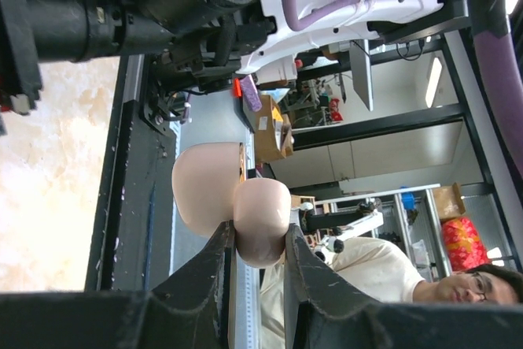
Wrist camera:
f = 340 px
From where the picture was taken, the pale cream earbud near [262, 200] is about 12.2 centimeters away.
The physical length of the pale cream earbud near [262, 200] comes to roughly 3.6 centimeters.
For the pale cream earbud near [262, 200], the width is 2.1 centimeters.
